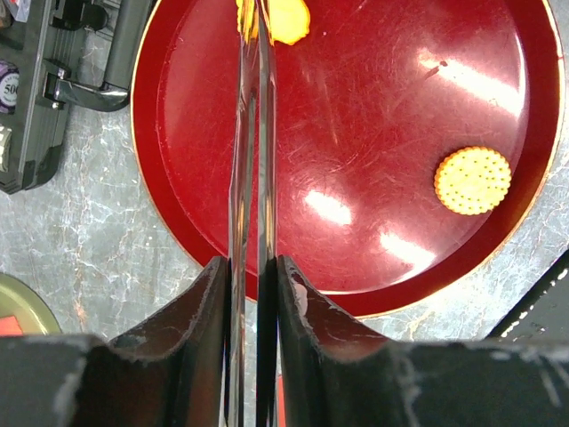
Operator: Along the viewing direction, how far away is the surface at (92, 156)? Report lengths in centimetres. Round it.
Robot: 35
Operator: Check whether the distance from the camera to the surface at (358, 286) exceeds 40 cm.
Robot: nope
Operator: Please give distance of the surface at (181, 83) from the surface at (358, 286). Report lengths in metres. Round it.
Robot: 0.22
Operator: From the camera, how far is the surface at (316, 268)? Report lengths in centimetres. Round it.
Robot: 33
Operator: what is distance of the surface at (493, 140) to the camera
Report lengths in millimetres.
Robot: 277
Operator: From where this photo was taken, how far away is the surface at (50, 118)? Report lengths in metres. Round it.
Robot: 0.32
